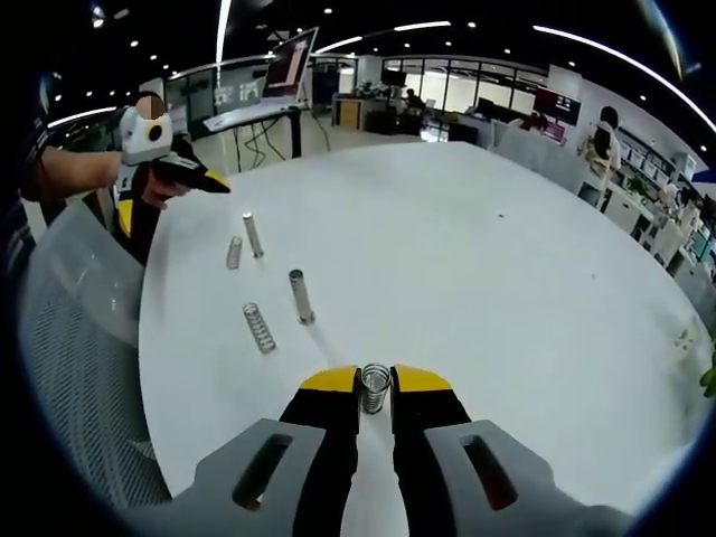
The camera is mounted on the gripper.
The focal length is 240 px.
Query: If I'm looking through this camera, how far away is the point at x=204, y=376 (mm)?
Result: About 155 mm
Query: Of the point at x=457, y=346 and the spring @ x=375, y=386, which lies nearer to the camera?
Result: The spring @ x=375, y=386
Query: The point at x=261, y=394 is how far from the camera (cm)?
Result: About 15.3 cm
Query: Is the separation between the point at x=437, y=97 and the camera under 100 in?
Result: Nope
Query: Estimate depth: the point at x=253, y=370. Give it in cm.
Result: About 16.8 cm
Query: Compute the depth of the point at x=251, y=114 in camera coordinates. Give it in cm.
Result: About 48.7 cm
